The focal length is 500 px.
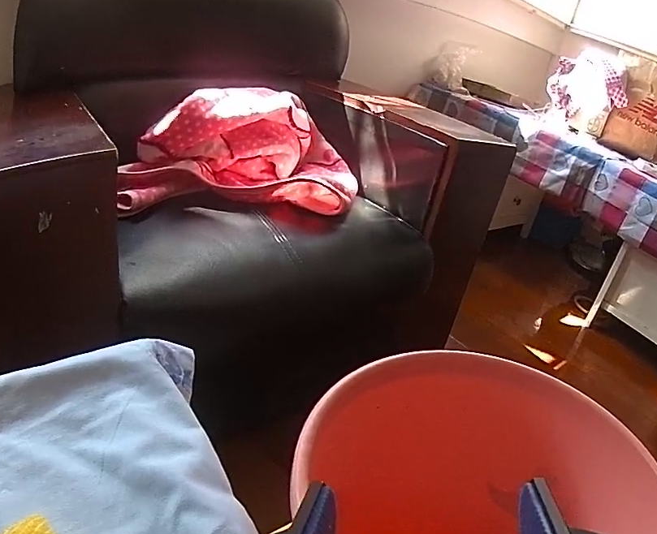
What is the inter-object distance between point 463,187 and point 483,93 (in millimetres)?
1034

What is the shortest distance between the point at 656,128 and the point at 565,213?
58.8 centimetres

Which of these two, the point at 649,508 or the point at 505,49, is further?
the point at 505,49

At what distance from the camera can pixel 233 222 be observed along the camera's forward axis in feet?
2.58

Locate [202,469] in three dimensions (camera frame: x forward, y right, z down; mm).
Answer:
(242, -70, 102)

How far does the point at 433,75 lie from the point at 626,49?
873 millimetres

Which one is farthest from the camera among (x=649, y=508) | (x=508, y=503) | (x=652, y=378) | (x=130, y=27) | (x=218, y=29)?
(x=652, y=378)

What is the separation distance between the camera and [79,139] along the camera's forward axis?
0.53m

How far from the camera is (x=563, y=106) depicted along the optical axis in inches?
59.29

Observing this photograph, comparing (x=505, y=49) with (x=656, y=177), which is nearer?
(x=656, y=177)

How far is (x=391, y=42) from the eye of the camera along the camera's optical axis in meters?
1.54

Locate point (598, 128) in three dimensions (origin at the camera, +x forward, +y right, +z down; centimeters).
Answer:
(149.6, 88.1, -51.5)

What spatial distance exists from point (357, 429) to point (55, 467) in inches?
7.03

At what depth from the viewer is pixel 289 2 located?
106.8 cm

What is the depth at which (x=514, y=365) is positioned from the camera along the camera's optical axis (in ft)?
1.00

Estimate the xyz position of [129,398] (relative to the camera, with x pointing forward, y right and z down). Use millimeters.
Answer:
(278, -122, 72)

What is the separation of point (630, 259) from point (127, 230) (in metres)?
1.29

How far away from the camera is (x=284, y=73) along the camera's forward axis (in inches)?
43.81

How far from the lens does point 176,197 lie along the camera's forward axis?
0.83m

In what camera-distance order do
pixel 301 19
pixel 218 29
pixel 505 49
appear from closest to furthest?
pixel 218 29 → pixel 301 19 → pixel 505 49

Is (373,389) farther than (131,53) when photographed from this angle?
No

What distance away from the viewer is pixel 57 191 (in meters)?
0.48

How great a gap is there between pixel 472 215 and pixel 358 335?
12.33 inches
